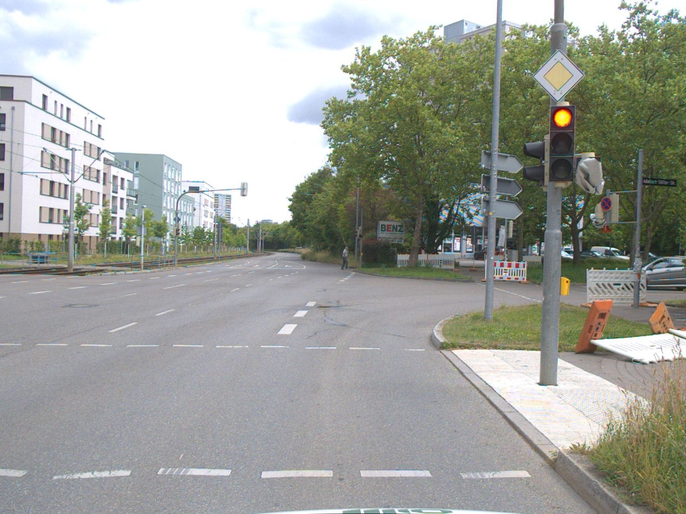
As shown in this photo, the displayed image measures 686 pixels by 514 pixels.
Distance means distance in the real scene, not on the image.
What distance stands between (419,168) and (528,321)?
31.8m

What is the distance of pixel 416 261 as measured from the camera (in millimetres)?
46361

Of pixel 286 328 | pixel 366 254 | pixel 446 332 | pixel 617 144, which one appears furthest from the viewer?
pixel 366 254

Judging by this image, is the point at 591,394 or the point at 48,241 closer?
the point at 591,394

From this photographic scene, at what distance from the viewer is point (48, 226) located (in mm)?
77499

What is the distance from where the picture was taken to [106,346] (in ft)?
36.0

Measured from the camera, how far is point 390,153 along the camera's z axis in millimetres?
46142

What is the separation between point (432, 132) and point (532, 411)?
41544 millimetres

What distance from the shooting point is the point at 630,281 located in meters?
20.5

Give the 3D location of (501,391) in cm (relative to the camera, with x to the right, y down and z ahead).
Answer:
(172, 140, 748)

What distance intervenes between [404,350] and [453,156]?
2939 cm

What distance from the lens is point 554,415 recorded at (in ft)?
21.2

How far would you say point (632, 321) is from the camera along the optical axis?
15150 millimetres

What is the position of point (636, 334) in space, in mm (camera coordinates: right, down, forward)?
(5355, 1353, 12517)

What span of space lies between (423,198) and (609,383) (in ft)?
129

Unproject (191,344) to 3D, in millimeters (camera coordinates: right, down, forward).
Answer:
(-2394, 1326, 11061)

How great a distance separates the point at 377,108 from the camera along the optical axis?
46.3m

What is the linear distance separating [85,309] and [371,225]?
41843 mm

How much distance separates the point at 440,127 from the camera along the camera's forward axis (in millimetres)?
39747

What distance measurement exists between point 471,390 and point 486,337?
3642 millimetres

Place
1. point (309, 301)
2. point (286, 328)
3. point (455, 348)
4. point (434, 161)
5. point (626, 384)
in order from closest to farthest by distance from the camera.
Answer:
point (626, 384), point (455, 348), point (286, 328), point (309, 301), point (434, 161)

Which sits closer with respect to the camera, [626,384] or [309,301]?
[626,384]
